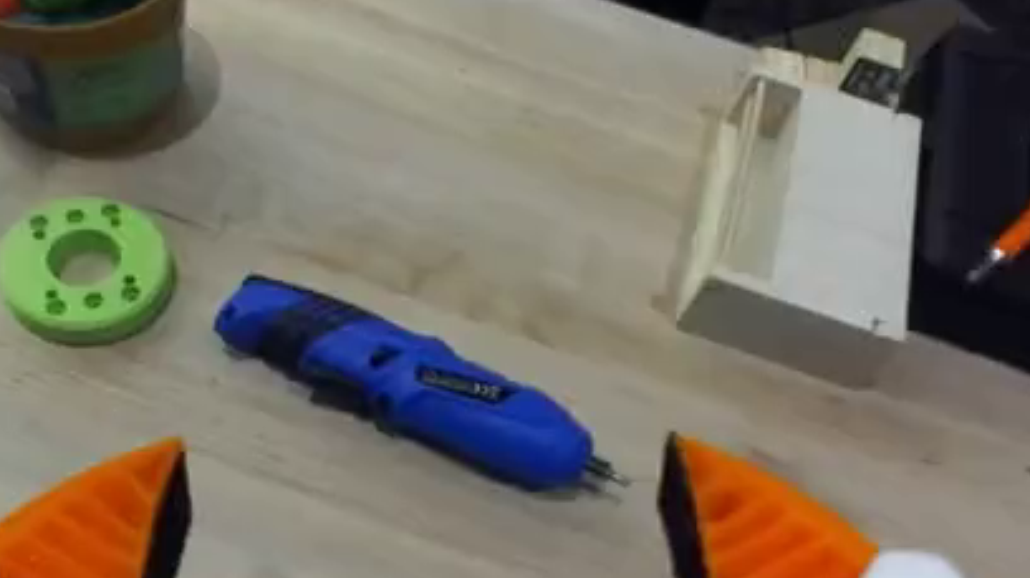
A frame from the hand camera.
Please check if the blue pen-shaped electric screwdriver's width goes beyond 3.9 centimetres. Yes
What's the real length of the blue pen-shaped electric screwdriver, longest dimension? I make the blue pen-shaped electric screwdriver about 22.3 centimetres.
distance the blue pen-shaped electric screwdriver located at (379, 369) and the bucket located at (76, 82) Looks like 22.8 centimetres.
